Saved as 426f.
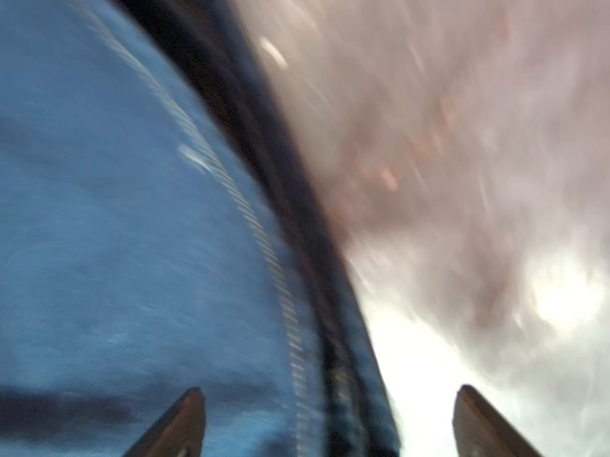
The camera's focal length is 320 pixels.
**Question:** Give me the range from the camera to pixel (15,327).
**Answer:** 0.18 metres

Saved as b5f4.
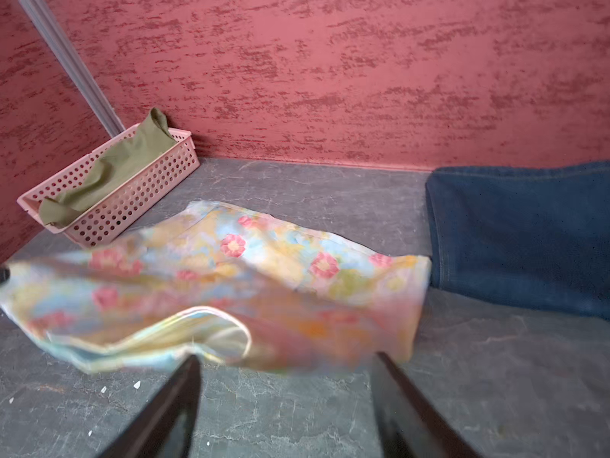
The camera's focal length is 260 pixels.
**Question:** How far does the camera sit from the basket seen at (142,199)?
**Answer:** 0.54 metres

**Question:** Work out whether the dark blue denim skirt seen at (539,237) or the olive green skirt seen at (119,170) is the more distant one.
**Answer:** the olive green skirt

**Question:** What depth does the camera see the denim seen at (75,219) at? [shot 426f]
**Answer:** 0.15 metres

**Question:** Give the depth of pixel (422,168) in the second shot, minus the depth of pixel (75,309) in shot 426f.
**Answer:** 0.36 metres

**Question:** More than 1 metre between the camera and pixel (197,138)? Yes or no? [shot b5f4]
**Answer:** no

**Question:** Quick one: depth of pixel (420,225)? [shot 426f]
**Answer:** 0.12 metres

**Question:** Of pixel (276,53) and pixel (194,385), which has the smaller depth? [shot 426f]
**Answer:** pixel (276,53)

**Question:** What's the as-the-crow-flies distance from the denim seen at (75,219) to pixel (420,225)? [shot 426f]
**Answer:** 0.15 metres

